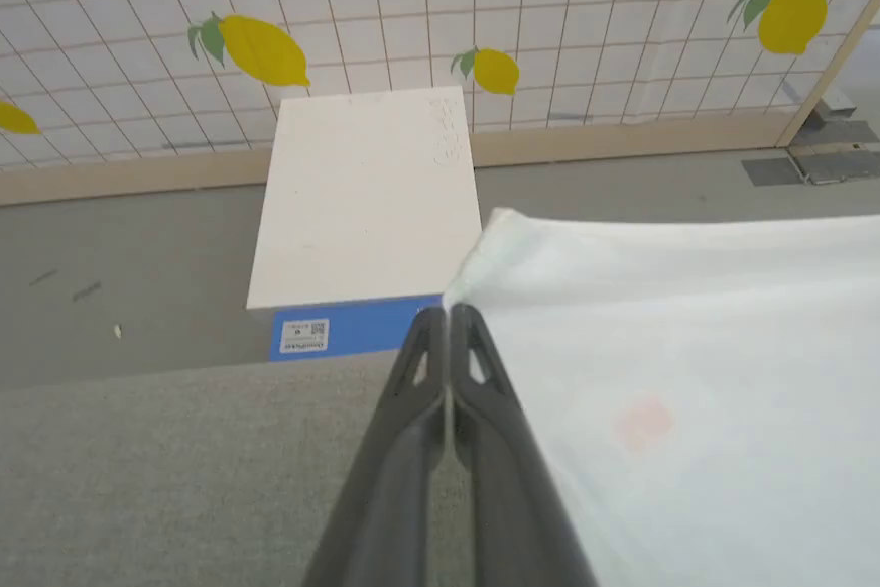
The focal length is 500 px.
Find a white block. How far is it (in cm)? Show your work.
Location: (367, 193)
Endpoints: (258, 232), (478, 215)
Apparent size = sqrt((478 - 258)^2 + (232 - 215)^2) = 221 px
Physical size: about 22.5 cm
Depth = focal length * physical size / apparent size = 500 * 22.5 / 221 = 50.9 cm
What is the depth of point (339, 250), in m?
0.490
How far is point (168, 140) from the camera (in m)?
0.653
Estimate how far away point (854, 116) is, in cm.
75.3
